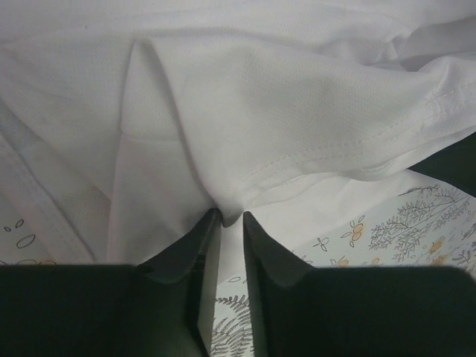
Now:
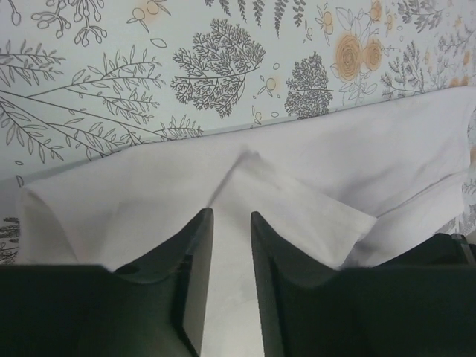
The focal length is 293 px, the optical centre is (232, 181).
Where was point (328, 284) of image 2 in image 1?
on the gripper
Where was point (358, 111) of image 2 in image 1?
out of view
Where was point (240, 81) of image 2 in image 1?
out of view
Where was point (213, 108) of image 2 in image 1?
out of view
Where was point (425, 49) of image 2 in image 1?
out of view
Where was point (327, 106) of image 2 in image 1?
out of view
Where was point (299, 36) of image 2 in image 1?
out of view
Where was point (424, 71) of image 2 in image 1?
out of view
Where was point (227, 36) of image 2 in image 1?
out of view
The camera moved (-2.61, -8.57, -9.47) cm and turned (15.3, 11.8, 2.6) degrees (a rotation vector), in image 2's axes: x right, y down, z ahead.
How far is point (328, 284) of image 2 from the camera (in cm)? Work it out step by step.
Same point in image 1: it moves with the camera, so can't triangulate
Depth ≈ 3.9 cm
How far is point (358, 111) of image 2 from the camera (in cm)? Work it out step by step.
Same point in image 1: out of view, so can't triangulate
Depth ≈ 28.6 cm
